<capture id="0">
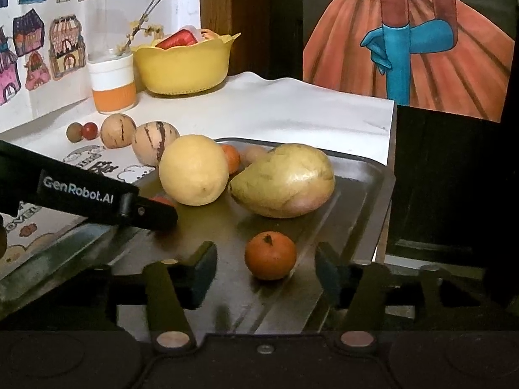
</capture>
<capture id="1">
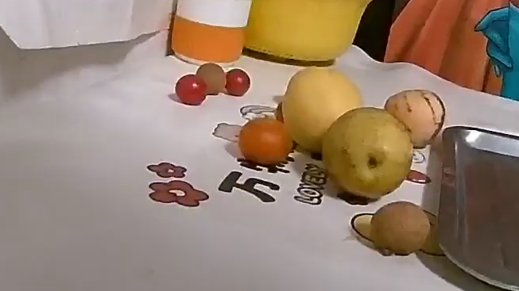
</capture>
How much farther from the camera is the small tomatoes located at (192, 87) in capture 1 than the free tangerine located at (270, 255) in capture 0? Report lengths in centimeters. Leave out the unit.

29.9

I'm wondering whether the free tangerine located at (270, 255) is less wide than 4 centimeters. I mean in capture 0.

yep

